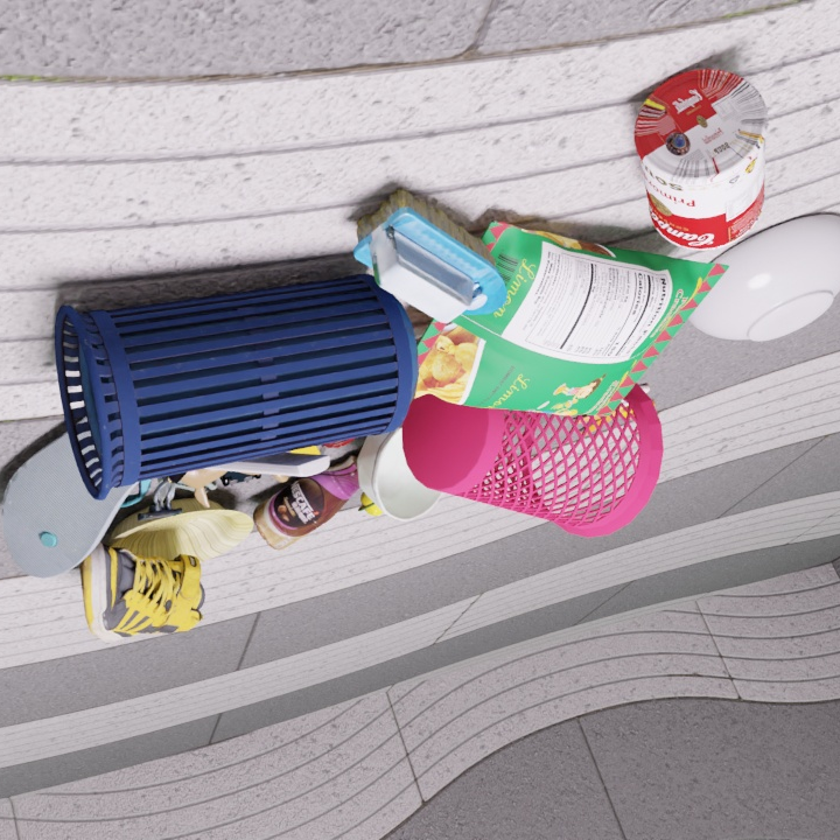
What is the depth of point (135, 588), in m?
1.105
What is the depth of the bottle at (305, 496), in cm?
121.8
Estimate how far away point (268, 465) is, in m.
0.846
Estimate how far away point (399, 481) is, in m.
1.125
